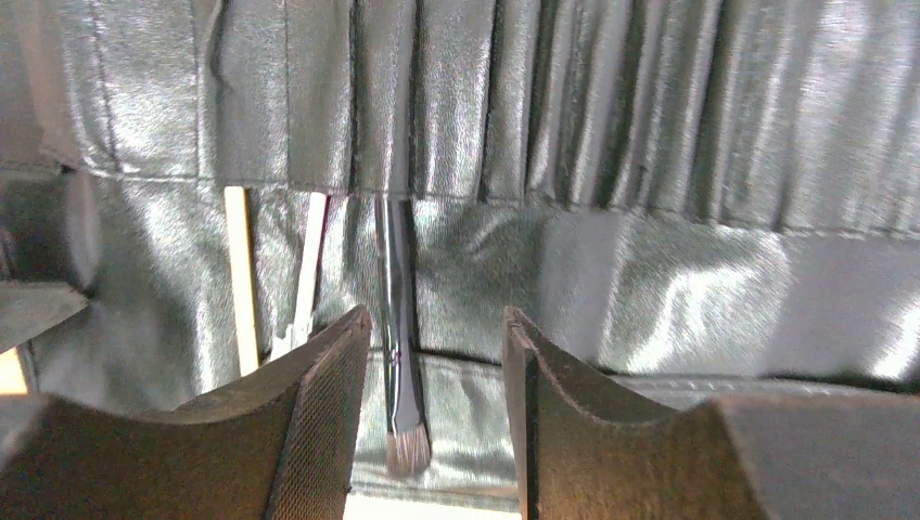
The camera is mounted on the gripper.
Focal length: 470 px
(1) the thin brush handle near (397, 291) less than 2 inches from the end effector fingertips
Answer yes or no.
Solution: Yes.
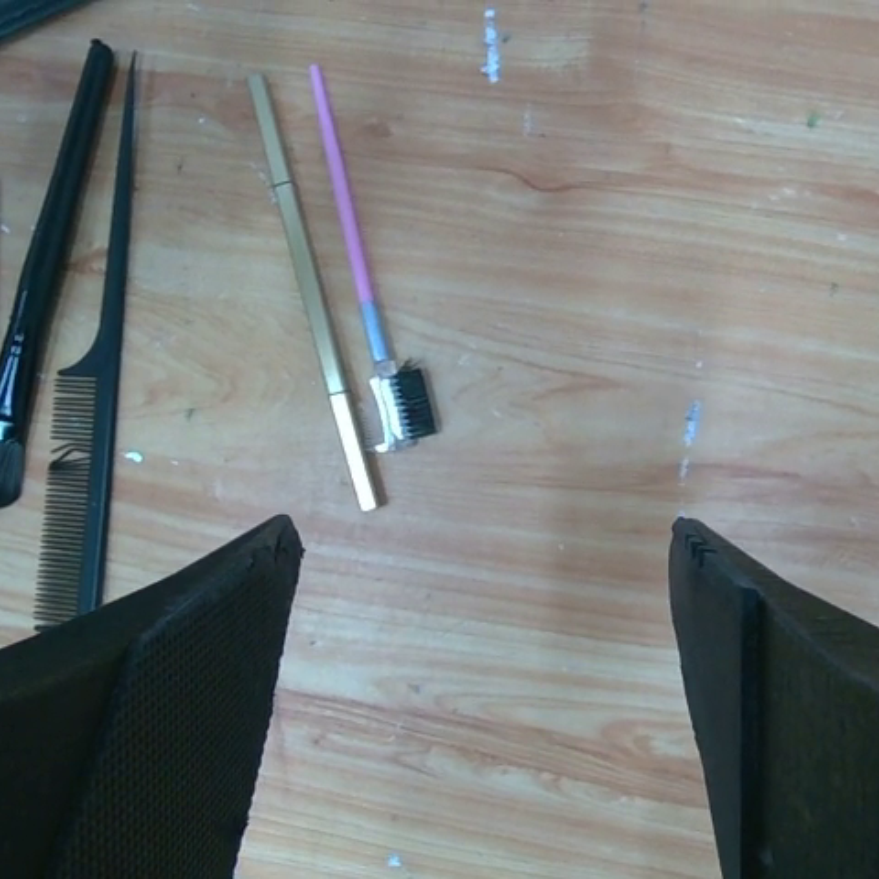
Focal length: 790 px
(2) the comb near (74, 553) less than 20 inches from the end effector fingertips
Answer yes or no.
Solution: Yes.
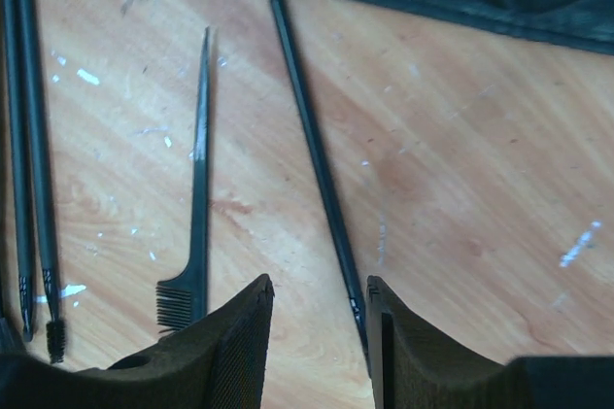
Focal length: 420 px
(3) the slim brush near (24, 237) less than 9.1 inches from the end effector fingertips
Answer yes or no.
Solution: Yes.
